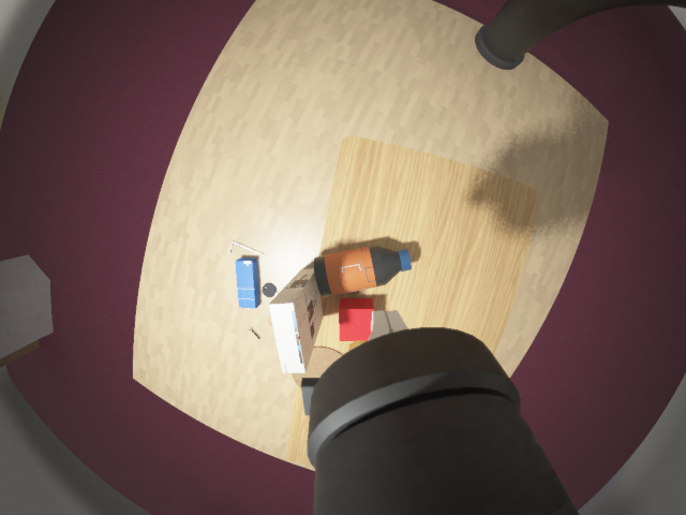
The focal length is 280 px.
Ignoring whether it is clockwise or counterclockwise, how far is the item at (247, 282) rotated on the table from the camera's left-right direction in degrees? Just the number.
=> 90
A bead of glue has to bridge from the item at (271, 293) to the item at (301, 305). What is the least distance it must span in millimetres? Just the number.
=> 29
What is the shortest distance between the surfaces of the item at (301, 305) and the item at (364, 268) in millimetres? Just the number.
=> 5
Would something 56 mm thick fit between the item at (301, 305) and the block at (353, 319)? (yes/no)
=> No
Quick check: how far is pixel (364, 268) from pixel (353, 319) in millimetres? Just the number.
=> 73
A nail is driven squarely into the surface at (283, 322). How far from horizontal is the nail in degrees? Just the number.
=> 90
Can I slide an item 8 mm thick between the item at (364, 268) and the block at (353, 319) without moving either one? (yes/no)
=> Yes
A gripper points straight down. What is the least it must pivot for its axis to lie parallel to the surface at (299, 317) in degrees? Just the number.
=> 2
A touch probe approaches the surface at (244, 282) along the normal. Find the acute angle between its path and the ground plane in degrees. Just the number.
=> 90
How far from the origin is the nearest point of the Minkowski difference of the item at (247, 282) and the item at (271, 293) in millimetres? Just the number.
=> 5
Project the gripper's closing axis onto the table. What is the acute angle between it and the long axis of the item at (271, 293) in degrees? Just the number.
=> 40
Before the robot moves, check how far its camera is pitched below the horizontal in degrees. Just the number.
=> 80
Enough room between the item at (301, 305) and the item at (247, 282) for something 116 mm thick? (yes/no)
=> No
